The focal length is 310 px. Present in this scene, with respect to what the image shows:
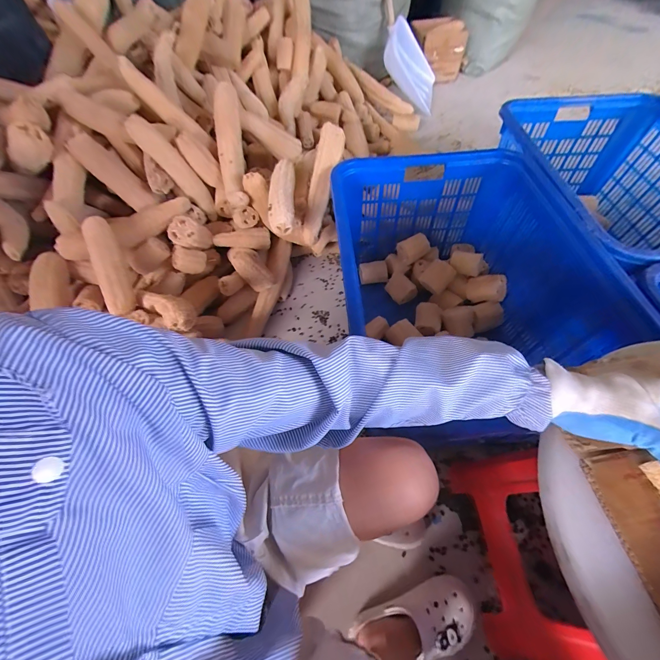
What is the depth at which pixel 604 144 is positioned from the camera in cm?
125.6

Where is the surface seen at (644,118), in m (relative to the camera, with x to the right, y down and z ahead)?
(1.166, -0.783, 1.138)

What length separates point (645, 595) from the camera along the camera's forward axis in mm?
278

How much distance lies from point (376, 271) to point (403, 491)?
880mm

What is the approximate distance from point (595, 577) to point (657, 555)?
58mm

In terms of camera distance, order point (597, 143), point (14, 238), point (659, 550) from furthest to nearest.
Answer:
1. point (597, 143)
2. point (14, 238)
3. point (659, 550)

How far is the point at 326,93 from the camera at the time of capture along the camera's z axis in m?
1.691

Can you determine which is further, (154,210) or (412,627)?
(154,210)

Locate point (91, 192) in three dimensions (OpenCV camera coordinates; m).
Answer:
(-0.811, -0.469, 1.046)

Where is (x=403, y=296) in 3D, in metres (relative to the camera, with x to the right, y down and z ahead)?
(0.252, -0.115, 1.051)

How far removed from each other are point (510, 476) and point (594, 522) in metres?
0.277

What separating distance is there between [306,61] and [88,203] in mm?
1209

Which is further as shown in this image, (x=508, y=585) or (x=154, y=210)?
(x=154, y=210)

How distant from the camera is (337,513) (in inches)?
13.01

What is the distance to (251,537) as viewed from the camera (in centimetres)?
33.0

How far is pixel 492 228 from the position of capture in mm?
1083

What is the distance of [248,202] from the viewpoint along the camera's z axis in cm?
95.8

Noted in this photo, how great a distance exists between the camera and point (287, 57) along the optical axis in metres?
1.545

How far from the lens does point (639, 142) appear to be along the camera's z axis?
3.860 feet

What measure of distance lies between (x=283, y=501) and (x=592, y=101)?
1.691 metres

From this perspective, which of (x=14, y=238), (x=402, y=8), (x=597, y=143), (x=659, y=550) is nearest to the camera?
(x=659, y=550)

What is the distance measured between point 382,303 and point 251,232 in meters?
0.526

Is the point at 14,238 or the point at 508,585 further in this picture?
the point at 14,238
